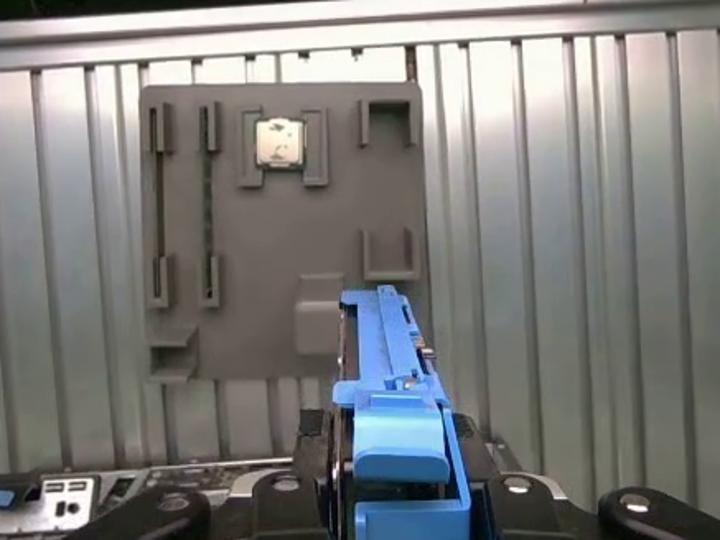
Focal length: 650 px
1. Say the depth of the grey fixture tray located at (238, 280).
48.0 centimeters
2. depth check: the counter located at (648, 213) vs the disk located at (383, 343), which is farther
the counter
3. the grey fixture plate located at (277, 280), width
20.4 centimeters
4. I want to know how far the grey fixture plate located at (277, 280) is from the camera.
48.1 centimeters
